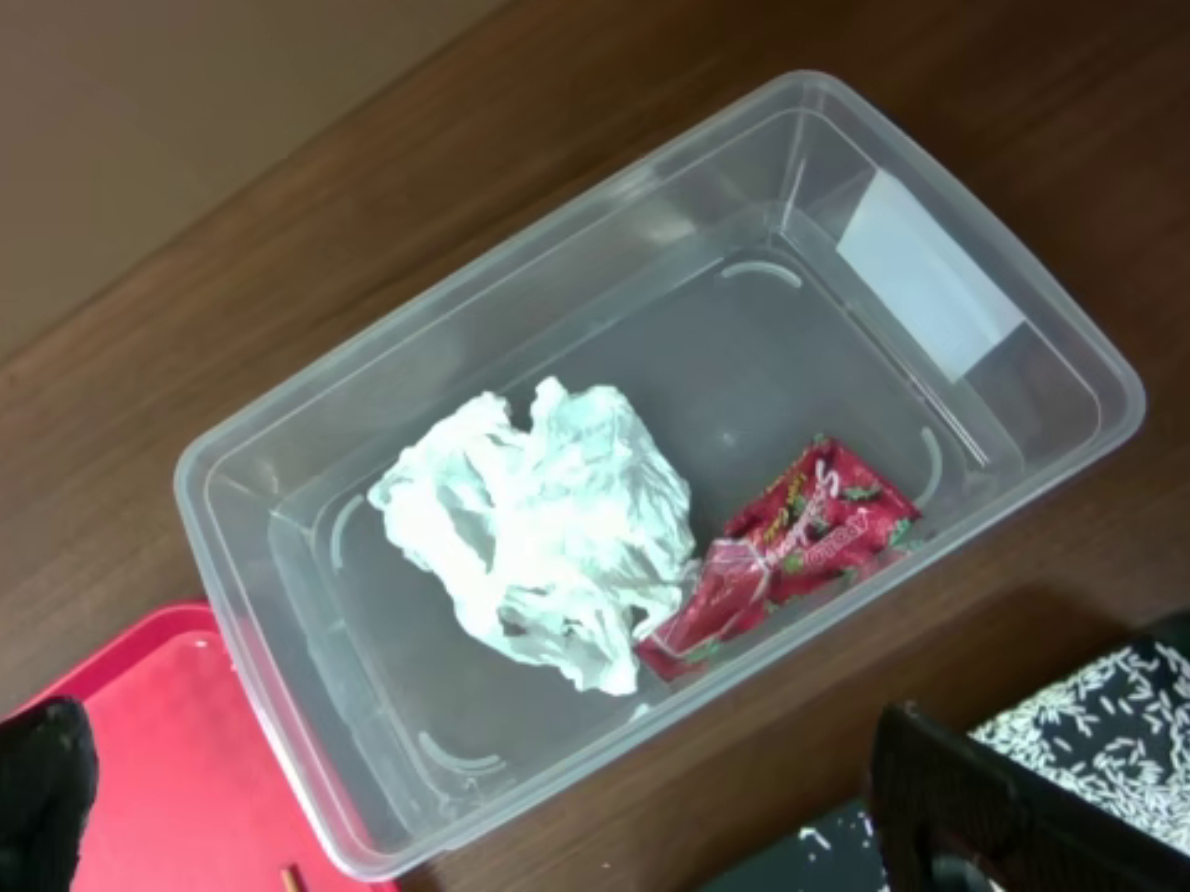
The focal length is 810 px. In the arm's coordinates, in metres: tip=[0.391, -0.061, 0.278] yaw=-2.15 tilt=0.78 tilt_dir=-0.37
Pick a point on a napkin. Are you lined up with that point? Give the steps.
Napkin: pixel (546, 536)
Spot straight below the gripper: (603, 723)
Gap right in the image ≈ -0.021 m
Gap up in the image ≈ 0.080 m
Image right, in the arm's axes = (cos(yaw), sin(yaw)) = (cos(-2.15), sin(-2.15)) = (-0.547, -0.837)
Image up, in the arm's axes = (-sin(yaw), cos(yaw)) = (0.837, -0.547)
Move = gap right × image right + gap up × image up = -0.021 × (-0.547, -0.837) + 0.080 × (0.837, -0.547) = (0.078, -0.026) m
Target = tip + move = (0.391, -0.061) + (0.078, -0.026) = (0.469, -0.087) m
Distance to move = √(0.078² + (-0.026)²) = 0.082 m
Lined up (within 0.02 m)? 0.082 ≥ 0.02, so no
